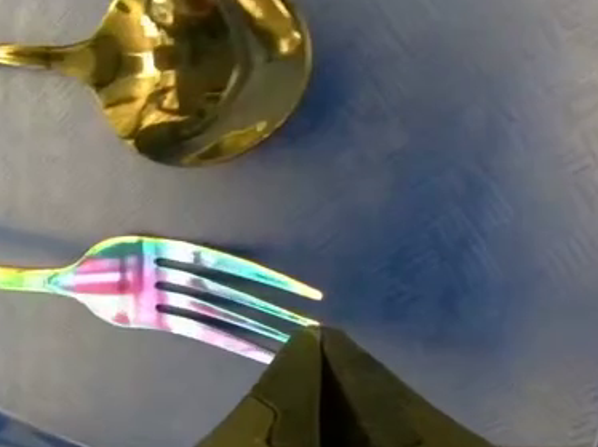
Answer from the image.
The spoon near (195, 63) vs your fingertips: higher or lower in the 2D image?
Higher
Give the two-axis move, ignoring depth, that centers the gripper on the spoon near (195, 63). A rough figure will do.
1 inch to the left / 2 inches up
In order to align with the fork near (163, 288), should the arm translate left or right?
Left
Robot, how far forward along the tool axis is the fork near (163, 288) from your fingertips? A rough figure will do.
1 inch
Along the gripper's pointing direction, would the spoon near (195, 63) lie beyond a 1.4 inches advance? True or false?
False
